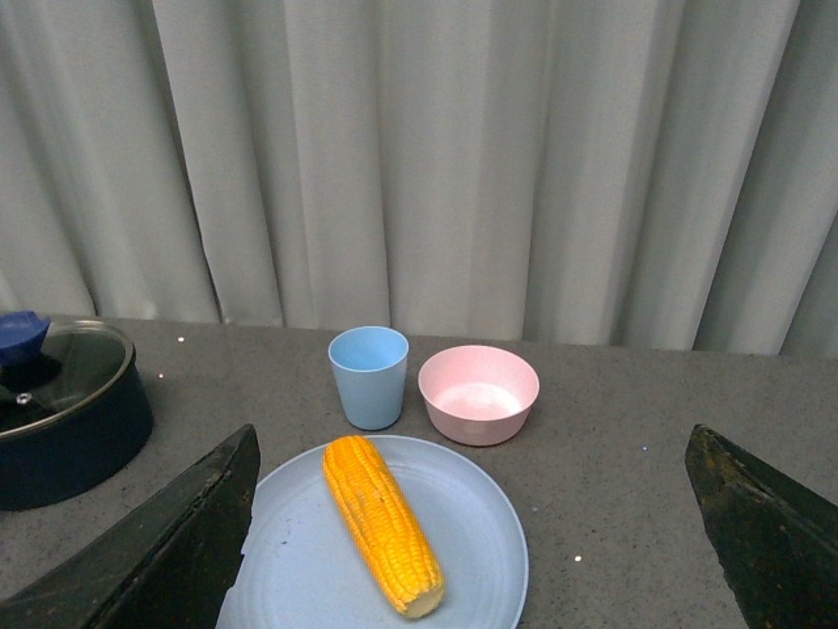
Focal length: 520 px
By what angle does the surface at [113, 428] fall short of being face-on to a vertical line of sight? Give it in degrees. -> 86 degrees.
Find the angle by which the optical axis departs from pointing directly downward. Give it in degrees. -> 60 degrees.
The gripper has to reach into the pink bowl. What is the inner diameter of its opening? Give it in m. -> 0.111 meters.
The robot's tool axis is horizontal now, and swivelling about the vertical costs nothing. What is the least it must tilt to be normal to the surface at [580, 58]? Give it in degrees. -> 1 degree.
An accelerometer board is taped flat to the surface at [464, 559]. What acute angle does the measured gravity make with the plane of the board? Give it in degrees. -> 89 degrees.
